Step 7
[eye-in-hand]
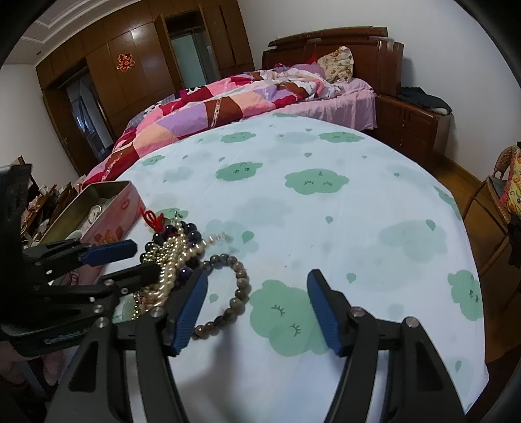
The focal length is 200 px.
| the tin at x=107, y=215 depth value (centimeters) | 19.8 |
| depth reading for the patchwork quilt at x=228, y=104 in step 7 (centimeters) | 89.6 |
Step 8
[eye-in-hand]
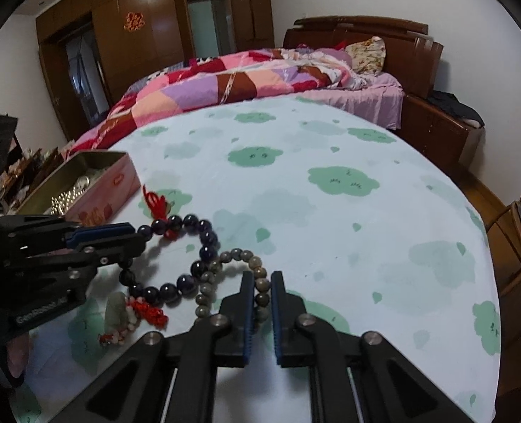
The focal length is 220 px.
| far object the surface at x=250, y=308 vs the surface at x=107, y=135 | surface at x=107, y=135 |
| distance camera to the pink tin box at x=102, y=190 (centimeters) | 18.5 |
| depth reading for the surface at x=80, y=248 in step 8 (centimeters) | 10.2 |
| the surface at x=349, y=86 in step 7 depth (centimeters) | 108.6 |
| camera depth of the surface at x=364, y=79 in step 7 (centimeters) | 109.3 |
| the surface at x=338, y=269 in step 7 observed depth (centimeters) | 13.3 |
